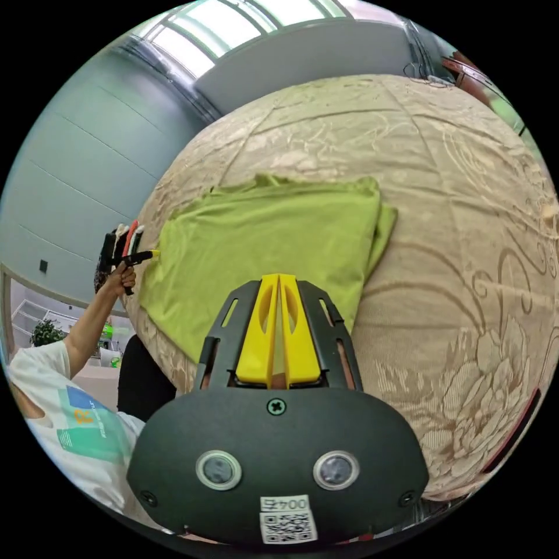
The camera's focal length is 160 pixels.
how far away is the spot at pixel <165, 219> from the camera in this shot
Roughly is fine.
About 60 cm.
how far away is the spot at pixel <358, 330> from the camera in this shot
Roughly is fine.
About 19 cm.
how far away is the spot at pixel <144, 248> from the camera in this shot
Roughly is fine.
About 65 cm.
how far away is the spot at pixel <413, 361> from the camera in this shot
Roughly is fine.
About 15 cm.
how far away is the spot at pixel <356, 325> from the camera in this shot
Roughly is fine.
About 19 cm.
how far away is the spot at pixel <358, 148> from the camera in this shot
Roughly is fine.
About 26 cm.
